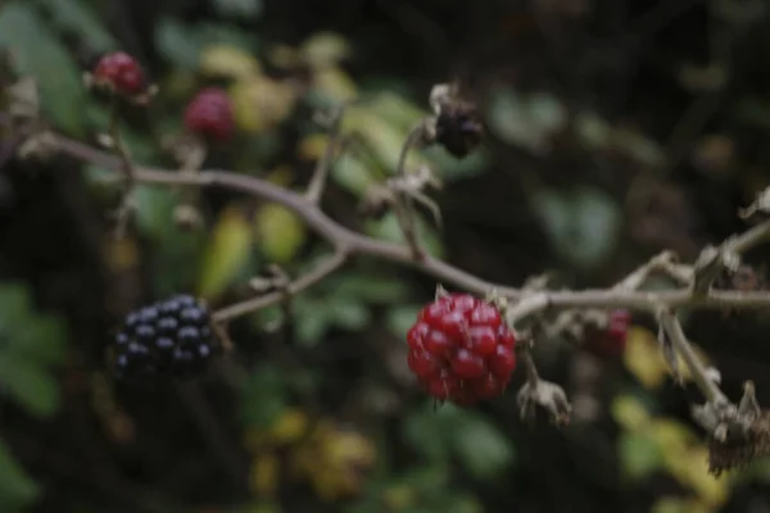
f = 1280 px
true distance the red blackberry seen at x=461, y=349 to the yellow leaf seen at x=225, y=253 (millimetres): 133
grip width for the red blackberry seen at x=461, y=349 (millimetres): 18
the yellow leaf seen at x=225, y=253 length (millimetres): 23
